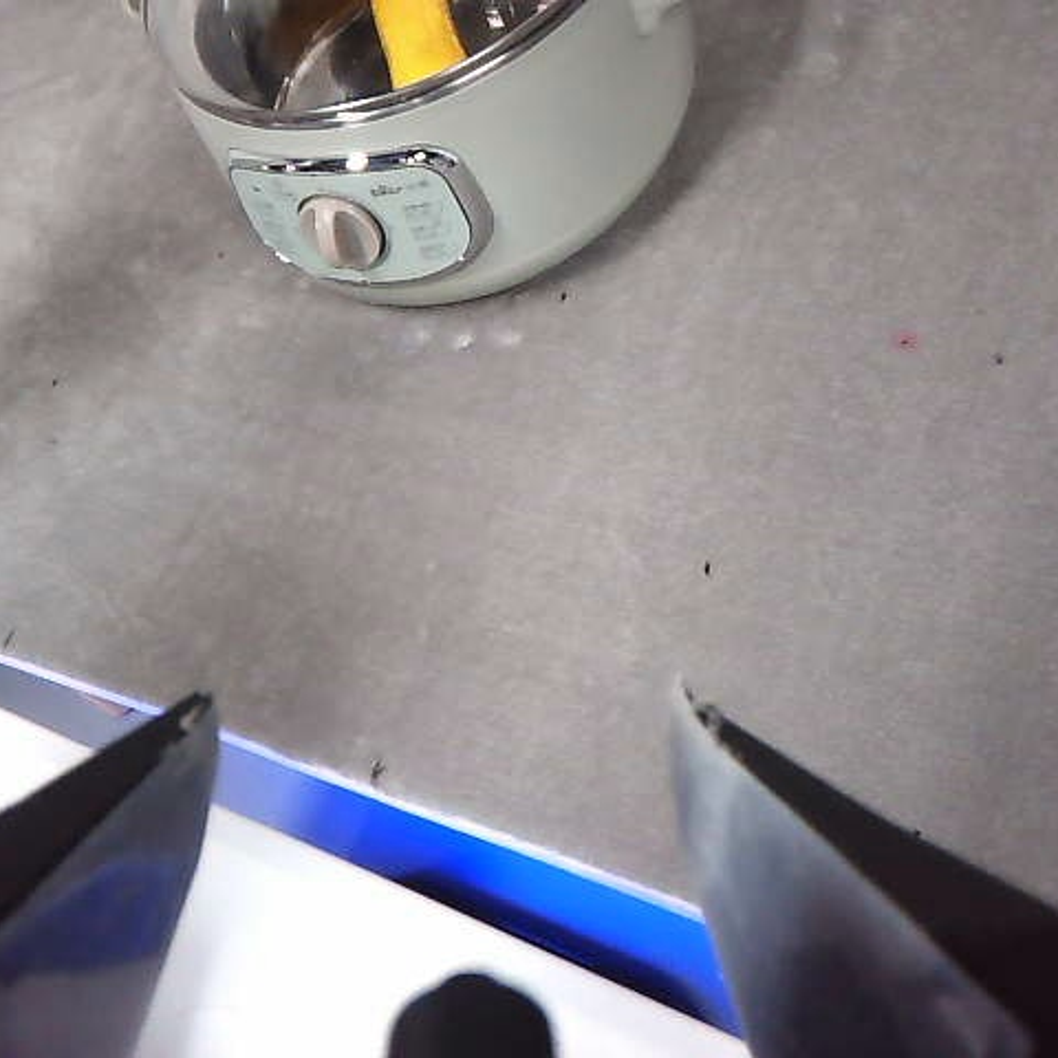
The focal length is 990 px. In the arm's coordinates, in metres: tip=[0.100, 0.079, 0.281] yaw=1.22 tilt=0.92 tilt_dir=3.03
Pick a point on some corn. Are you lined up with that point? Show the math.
Corn: at (415, 36)
Spot straight below the gripper: (674, 977)
Error right in the picture ≈ -0.075 m
Error up in the picture ≈ 0.405 m
Picture right, in the arm's axes = (cos(yaw), sin(yaw)) = (cos(1.22), sin(1.22)) = (0.344, 0.939)
Picture up, in the arm's axes = (-sin(yaw), cos(yaw)) = (-0.939, 0.344)
Move = error right * picture right + error up * picture up = -0.075 * (0.344, 0.939) + 0.405 * (-0.939, 0.344) = (-0.406, 0.069) m
New position = tip + move = (0.100, 0.079) + (-0.406, 0.069) = (-0.306, 0.148) m
Length of the move = sqrt((-0.406)^2 + 0.069^2) = 0.412 m
Lined up (within 0.02 m)? 0.412 >= 0.02, so no
